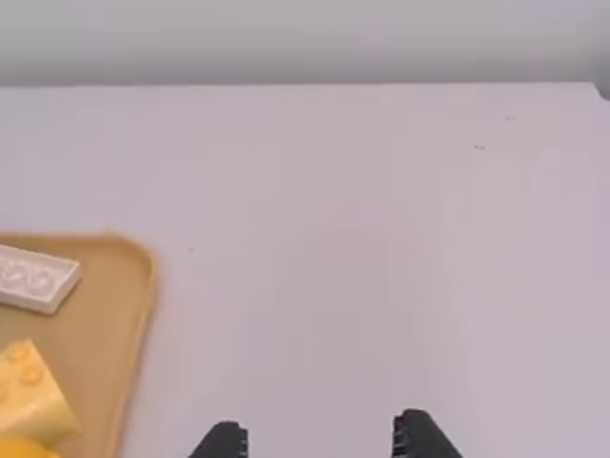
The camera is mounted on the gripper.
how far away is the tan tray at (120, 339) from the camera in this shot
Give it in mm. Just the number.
365
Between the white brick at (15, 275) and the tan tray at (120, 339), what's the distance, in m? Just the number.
0.076
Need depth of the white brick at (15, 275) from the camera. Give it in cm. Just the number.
39.0
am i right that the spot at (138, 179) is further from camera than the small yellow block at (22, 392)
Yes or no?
yes
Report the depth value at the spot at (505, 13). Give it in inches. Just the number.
21.4
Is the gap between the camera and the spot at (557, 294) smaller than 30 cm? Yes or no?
no
